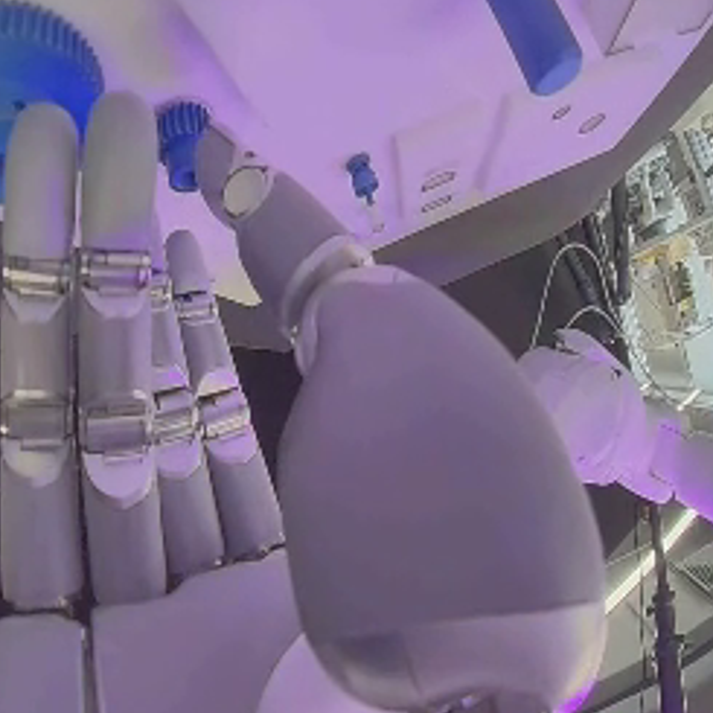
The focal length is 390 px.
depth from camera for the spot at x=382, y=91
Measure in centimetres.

Looks like 14.6 centimeters.

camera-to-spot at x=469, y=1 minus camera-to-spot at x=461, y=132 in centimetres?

-9.5 centimeters.

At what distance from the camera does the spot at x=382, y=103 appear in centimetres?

It's about 15.5 centimeters away.

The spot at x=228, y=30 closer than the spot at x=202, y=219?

yes

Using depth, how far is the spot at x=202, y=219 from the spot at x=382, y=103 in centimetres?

roughly 10.4 centimeters

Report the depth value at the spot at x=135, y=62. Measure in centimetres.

Estimated at 9.2 centimeters.

